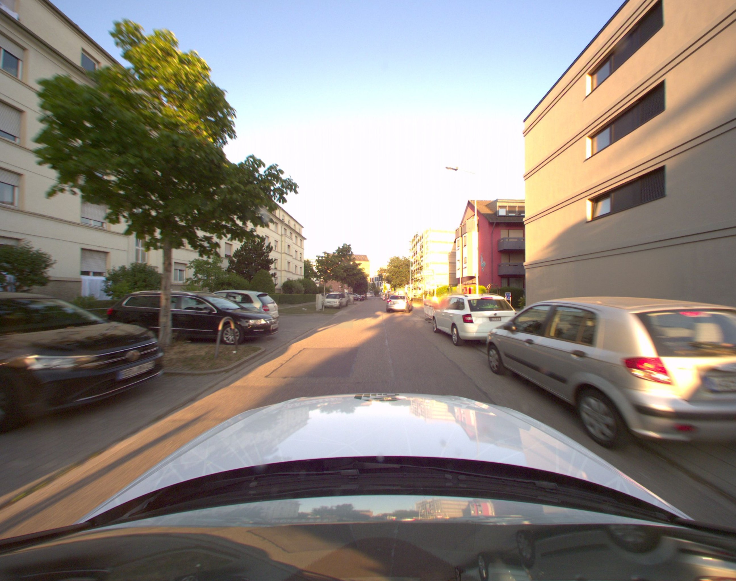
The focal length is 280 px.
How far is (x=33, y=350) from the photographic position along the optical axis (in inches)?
118

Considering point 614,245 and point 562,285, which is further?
point 562,285

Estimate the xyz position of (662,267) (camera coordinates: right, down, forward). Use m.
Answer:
(10.03, -0.72, 9.55)

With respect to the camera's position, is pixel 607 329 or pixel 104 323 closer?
pixel 607 329

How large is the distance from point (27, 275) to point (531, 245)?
25.2 meters

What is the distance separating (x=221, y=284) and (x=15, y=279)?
41.6 ft

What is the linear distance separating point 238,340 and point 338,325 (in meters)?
5.43

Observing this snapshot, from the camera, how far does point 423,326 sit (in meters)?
12.1

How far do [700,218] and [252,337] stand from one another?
13.8 m

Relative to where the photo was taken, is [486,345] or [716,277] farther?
[716,277]

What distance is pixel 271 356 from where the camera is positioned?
6.68m

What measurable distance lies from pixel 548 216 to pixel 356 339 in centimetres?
1385

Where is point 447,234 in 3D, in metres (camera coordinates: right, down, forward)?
(14.34, -10.38, 52.99)

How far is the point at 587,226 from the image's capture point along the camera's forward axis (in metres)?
12.8

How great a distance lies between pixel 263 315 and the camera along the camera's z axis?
8282mm

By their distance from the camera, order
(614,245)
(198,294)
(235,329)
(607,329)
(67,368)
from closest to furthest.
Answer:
1. (607,329)
2. (67,368)
3. (235,329)
4. (198,294)
5. (614,245)

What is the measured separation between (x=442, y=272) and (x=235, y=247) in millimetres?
35303

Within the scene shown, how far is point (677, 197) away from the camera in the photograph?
8929 millimetres

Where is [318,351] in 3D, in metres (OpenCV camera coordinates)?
(-1.39, 1.57, 7.01)

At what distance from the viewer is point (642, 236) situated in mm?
10118

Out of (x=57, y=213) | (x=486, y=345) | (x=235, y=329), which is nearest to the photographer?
(x=486, y=345)

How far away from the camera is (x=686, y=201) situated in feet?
28.3

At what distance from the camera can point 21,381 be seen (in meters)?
2.93
